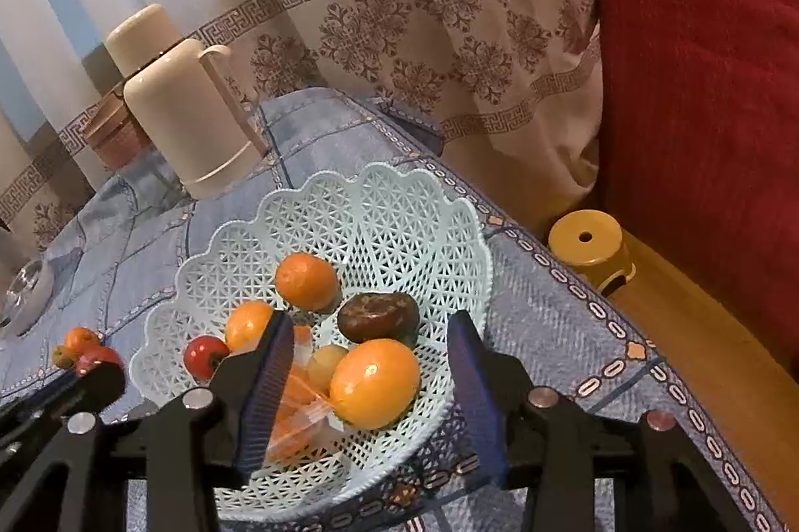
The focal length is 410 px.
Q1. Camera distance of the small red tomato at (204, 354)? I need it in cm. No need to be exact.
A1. 22 cm

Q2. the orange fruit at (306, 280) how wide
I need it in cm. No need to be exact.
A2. 4 cm

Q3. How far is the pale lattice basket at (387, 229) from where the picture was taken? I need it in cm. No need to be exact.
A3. 25 cm

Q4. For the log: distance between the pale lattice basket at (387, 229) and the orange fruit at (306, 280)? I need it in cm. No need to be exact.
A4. 6 cm

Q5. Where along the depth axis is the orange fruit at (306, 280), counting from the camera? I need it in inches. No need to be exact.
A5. 9 in

